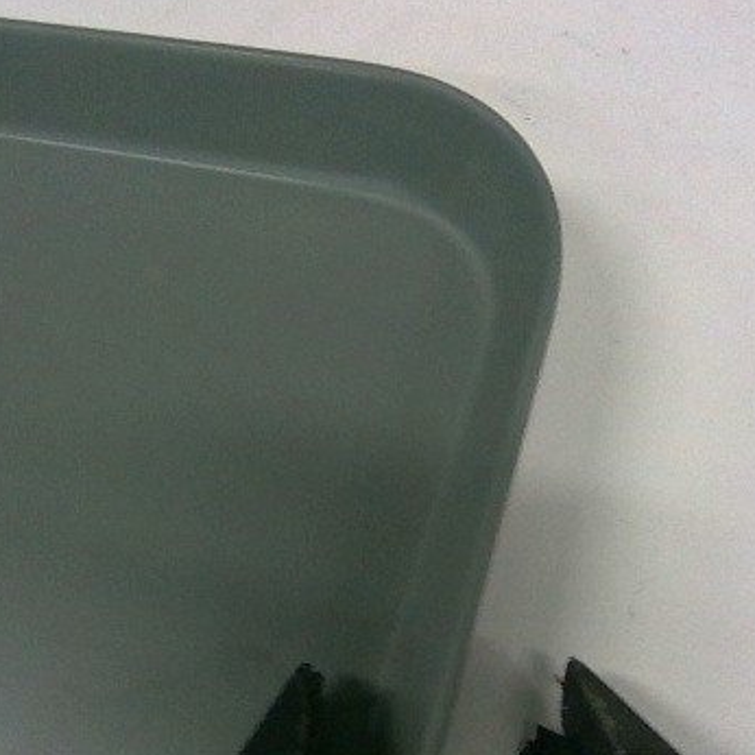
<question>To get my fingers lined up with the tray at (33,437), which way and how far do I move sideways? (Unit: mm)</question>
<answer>54 millimeters left to line up with the tray at (33,437).</answer>
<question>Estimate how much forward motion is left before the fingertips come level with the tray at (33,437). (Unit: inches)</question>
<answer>1.3 inches in the pointing direction.</answer>
